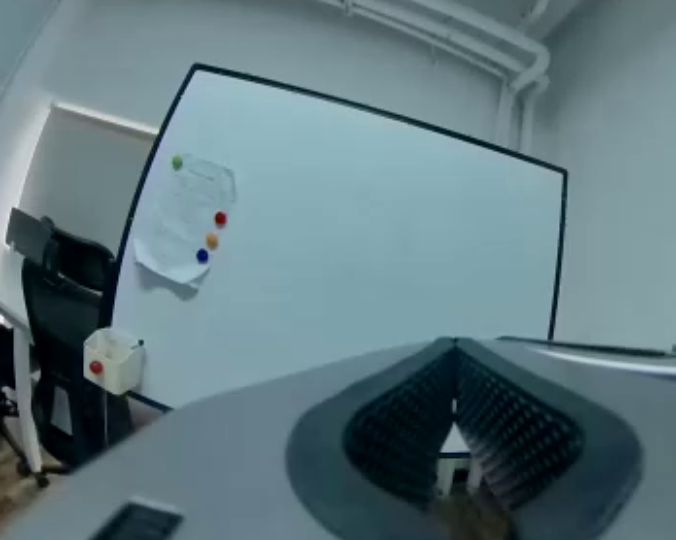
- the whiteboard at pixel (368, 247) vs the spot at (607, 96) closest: whiteboard at pixel (368, 247)
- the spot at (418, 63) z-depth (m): 1.670
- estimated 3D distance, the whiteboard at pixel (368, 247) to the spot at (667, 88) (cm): 166.5
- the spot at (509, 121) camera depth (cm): 164.8
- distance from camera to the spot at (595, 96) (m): 1.130
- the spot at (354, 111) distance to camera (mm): 730
